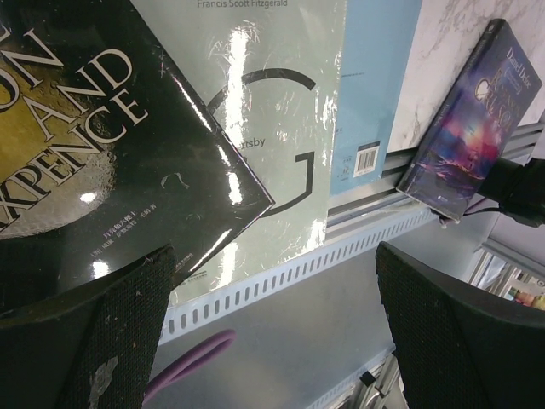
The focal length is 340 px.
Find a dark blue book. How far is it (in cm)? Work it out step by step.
Pixel: (490, 95)
Edges: (428, 205), (520, 45)
Apparent size = √((520 - 428)² + (205 - 45)²) = 185 px
Actual size ≈ 21.6 cm
Distance from the camera = focal length · actual size / apparent size = 340 · 21.6 / 185 = 39.7 cm
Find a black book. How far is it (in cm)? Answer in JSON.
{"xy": [120, 168], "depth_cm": 16.3}
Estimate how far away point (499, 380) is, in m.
0.07
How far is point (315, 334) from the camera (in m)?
0.47
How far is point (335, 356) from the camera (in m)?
0.57
